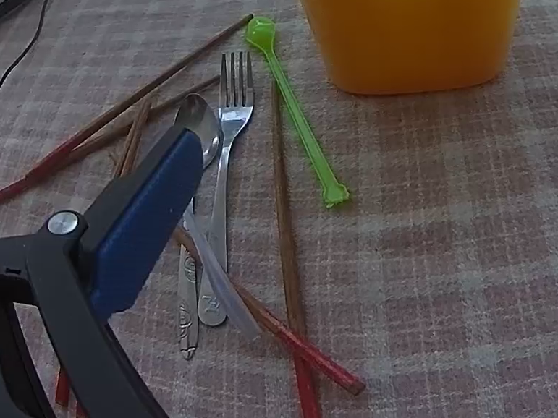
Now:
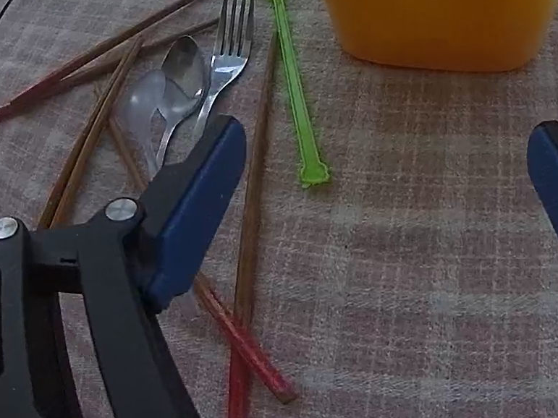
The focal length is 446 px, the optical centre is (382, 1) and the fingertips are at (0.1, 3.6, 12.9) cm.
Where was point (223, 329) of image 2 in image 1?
[284, 342]
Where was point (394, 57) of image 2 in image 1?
[385, 87]
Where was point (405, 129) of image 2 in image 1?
[405, 145]
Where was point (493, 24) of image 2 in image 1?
[466, 45]
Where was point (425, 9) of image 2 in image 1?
[410, 40]
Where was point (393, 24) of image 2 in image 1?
[383, 57]
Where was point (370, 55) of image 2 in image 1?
[364, 88]
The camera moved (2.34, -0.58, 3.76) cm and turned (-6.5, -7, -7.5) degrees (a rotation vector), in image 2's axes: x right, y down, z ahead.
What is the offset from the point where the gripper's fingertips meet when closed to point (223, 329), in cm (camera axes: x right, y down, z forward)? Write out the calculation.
In image 1: (284, 342)
Lens distortion: too large to triangulate
Depth ≈ 14.0 cm
Right of the camera ≈ -6.6 cm
Down from the camera ≈ 13.7 cm
From the fingertips = (right, down, depth) - fingertips = (-6.6, 13.7, 14.0) - (0.1, 3.6, 12.9) = (-6.7, 10.1, 1.1) cm
Would the fingertips close on that exact spot? no
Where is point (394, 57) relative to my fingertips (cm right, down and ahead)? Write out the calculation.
In image 1: (385, 87)
Lens distortion: small
Corrected for the turn = (385, 87) rotated by (6.5, 7, 7.5) degrees = (431, 39)
Shift in x = 431 - 394 = 37 px
Pixels from centre = 431 - 382 = 49 px
Depth = (focal length * move right - pixels from centre * move ahead) / shift = (446 * 2.34 - 49 * 3.76) / 37 = (1043.64 - 184.24) / 37 = 859.4 / 37 = 23.2 cm
Right of the camera = (x - centre x) * depth / focal length = (394 - 382) * 23.2 / 446 = 0.6 cm
Down from the camera = (y - centre y) * depth / focal length = (57 - 1) * 23.2 / 446 = 2.9 cm
From the fingertips = (right, down, depth) - fingertips = (0.6, 2.9, 23.2) - (0.1, 3.6, 12.9) = (0.5, -0.7, 10.3) cm
Would the fingertips close on that exact spot? no
